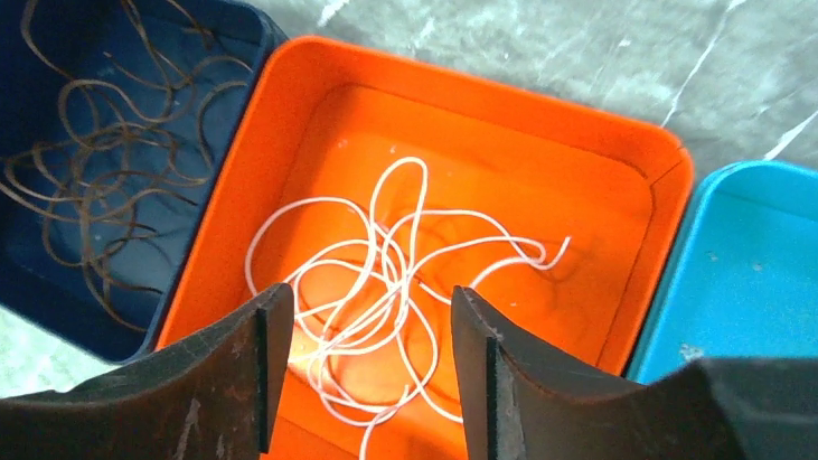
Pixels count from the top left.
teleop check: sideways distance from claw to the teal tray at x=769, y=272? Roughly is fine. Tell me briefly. About 172 millimetres right.
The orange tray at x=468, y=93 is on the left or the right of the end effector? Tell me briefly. My answer: right.
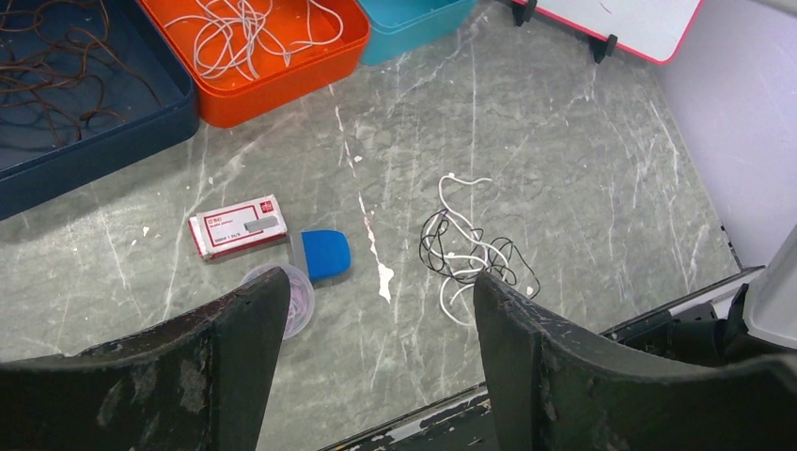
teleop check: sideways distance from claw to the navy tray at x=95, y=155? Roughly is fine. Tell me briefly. About 221 millimetres left.
